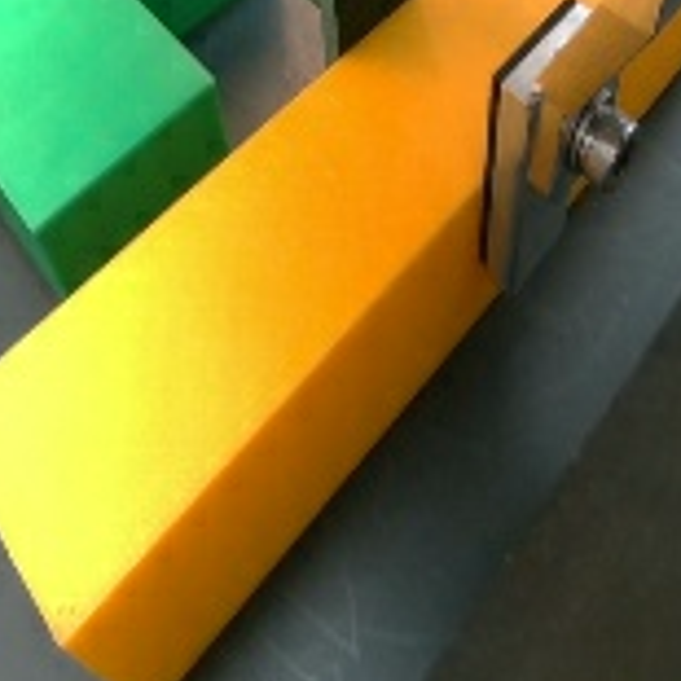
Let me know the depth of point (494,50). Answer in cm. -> 13.1
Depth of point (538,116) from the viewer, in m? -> 0.101
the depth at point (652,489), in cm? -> 11.0
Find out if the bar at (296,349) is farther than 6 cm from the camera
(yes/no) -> yes
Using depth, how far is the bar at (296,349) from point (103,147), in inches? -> 2.6
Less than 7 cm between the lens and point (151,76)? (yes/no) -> no
